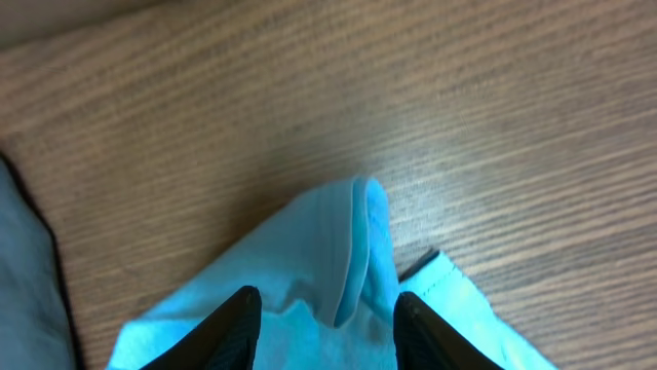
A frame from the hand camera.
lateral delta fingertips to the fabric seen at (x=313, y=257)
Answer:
left 0.6 centimetres
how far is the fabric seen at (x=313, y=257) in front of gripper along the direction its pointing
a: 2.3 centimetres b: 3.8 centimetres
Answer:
b
